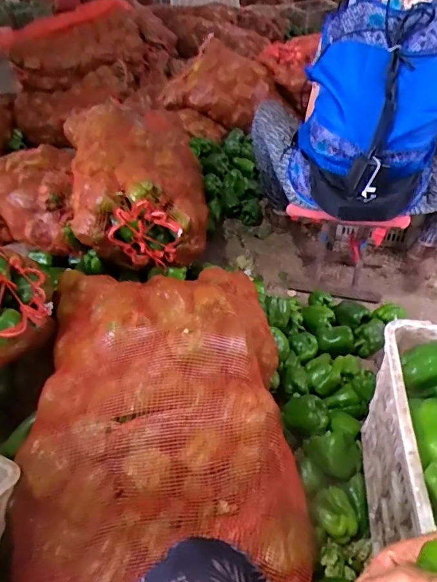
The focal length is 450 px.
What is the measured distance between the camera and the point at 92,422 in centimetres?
80.3

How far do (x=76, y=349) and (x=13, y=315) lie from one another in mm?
206

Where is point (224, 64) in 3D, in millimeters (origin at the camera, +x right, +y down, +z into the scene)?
(32, -1169, 2301)

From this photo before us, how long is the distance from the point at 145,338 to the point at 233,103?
5.992 feet

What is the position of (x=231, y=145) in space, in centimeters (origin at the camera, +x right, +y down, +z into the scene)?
(6.7, -74.3, 227.1)

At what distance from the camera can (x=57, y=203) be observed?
1.89 m

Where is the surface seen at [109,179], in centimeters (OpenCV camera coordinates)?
(-34.0, -35.0, 139.6)

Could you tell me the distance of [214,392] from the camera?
0.82 metres

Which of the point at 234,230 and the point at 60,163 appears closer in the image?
the point at 234,230

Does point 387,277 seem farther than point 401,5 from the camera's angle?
Yes

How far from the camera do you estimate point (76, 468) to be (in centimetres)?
77.6

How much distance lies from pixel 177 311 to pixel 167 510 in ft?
1.26

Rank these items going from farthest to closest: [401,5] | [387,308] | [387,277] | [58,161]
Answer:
[58,161] > [387,277] > [387,308] > [401,5]

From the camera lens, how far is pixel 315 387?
3.658 feet

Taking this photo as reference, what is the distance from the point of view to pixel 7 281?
114.6 centimetres

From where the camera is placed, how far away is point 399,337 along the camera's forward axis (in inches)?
29.62

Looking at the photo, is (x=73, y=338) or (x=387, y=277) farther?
(x=387, y=277)

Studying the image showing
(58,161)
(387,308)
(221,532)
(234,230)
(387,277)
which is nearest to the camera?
(221,532)

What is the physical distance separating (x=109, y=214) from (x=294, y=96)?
4.260 ft

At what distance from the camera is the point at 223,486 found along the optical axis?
0.76 meters

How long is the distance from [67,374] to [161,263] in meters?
0.61

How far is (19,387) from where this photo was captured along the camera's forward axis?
1.27 m

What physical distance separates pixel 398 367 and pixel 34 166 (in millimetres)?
2002
